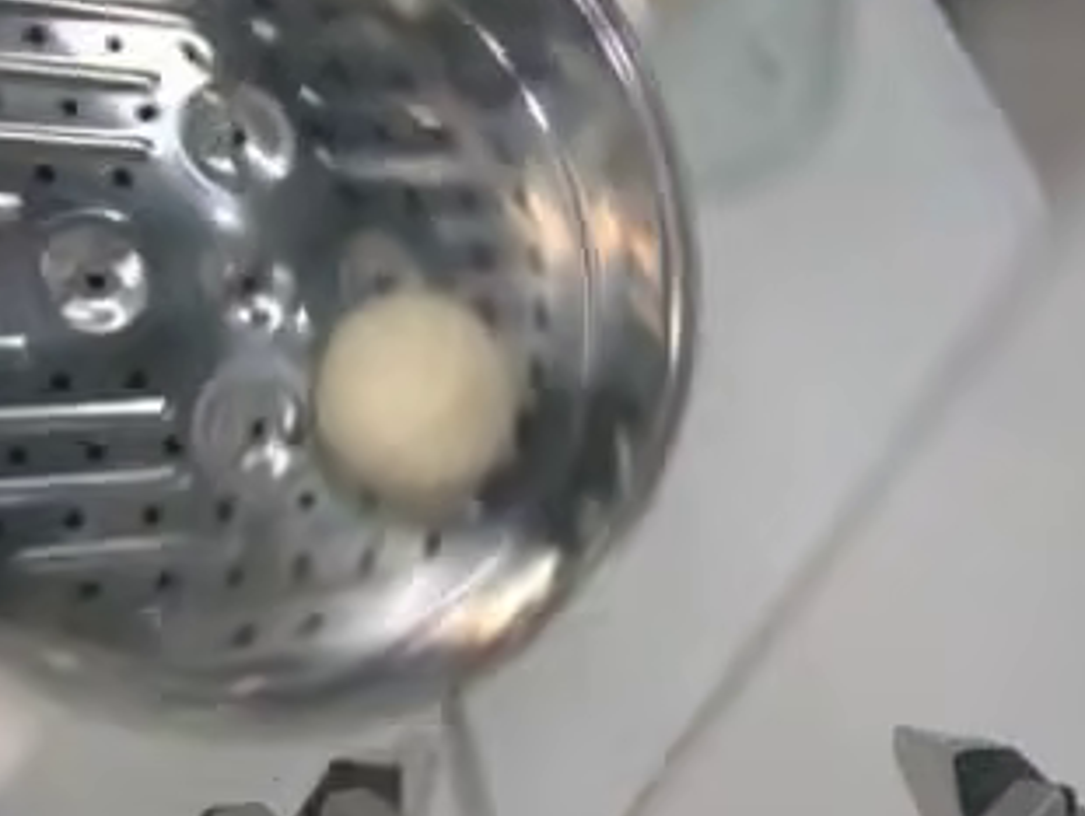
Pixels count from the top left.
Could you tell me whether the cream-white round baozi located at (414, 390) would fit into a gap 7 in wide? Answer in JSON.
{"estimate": true}
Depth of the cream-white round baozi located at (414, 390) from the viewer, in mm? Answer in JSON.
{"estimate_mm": 404}
